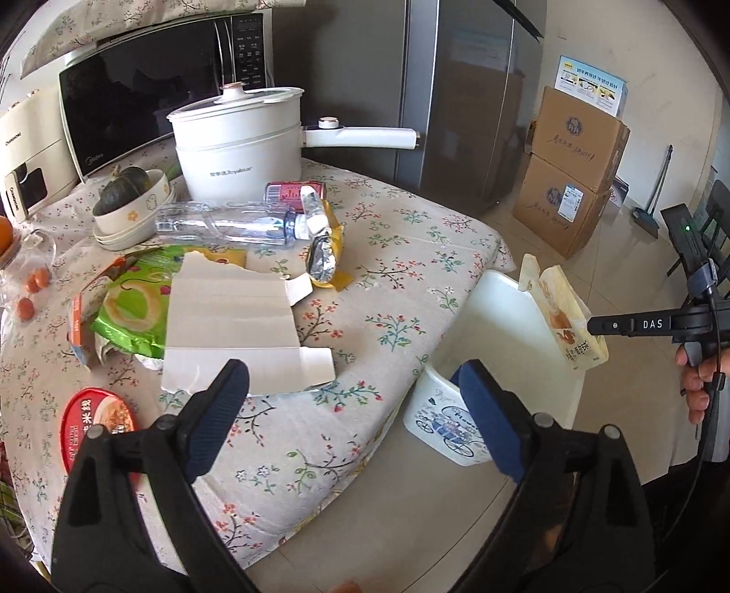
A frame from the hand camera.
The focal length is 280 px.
please estimate depth for the white pot at x=237, y=136
Use a full sentence.
The white pot at x=237, y=136 is at a depth of 32.7 centimetres.
please estimate depth for the bench at x=402, y=283
Use a full sentence.
The bench at x=402, y=283 is at a depth of 31.1 centimetres.
please estimate depth for the yellow foil bag at x=326, y=246
Use a full sentence.
The yellow foil bag at x=326, y=246 is at a depth of 27.7 centimetres.
please estimate depth for the green packet at x=132, y=310
Use a full sentence.
The green packet at x=132, y=310 is at a depth of 19.3 centimetres.
please estimate depth for pixel x=371, y=372
Use a full sentence.
Pixel x=371, y=372 is at a depth of 23.3 centimetres.
please estimate depth for the flattened white carton at x=237, y=319
Use a full sentence.
The flattened white carton at x=237, y=319 is at a depth of 24.1 centimetres.
Give me the range from the camera to the pink can at x=292, y=192. Use a full sentence.
The scene depth at the pink can at x=292, y=192 is 37.5 centimetres.
